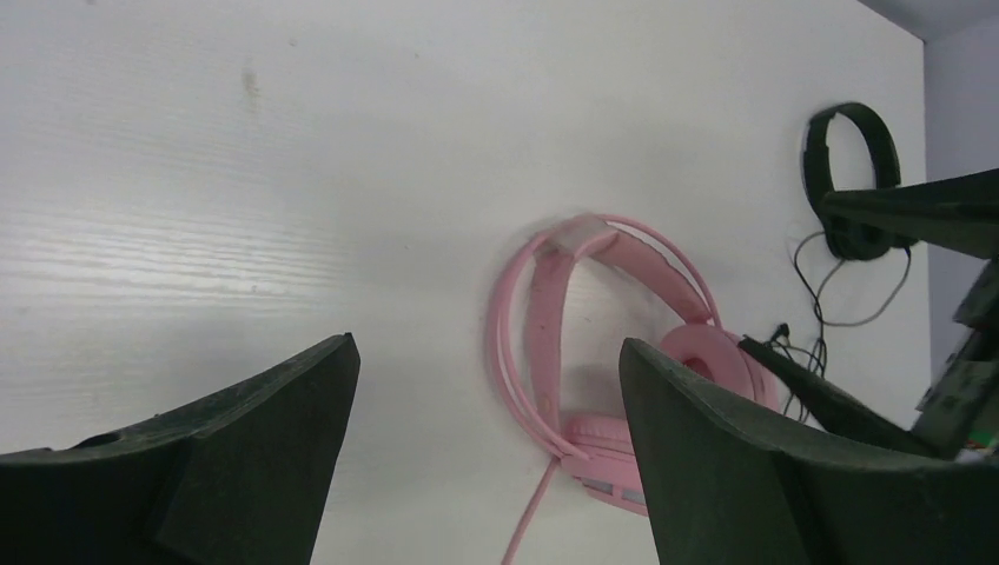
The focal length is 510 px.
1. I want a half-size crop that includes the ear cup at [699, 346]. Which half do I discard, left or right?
Left
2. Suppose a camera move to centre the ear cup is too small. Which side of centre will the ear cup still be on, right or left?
Right
